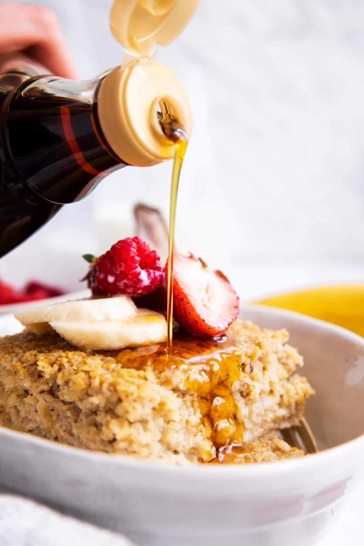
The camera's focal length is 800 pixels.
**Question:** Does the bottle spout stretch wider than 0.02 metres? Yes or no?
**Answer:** Yes

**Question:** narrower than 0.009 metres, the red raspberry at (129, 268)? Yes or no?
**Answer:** No

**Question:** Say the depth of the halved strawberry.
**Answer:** 0.261 metres

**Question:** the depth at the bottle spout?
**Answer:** 0.224 metres

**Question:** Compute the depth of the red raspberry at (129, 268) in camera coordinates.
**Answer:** 0.253 metres

